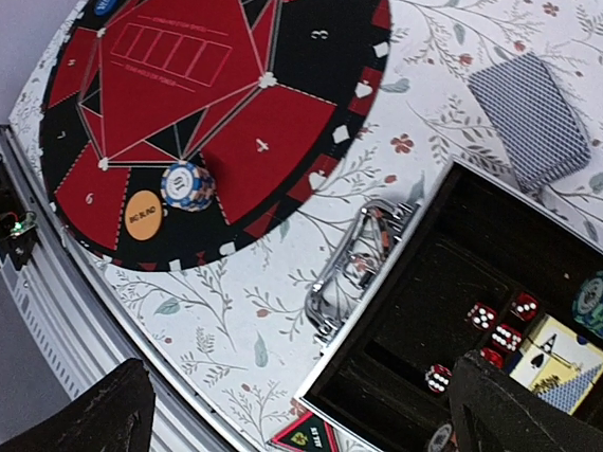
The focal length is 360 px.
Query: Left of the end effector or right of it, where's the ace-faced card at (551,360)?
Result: It's right for the ace-faced card at (551,360).
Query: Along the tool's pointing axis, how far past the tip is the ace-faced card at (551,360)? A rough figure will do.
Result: Still 0.06 metres.
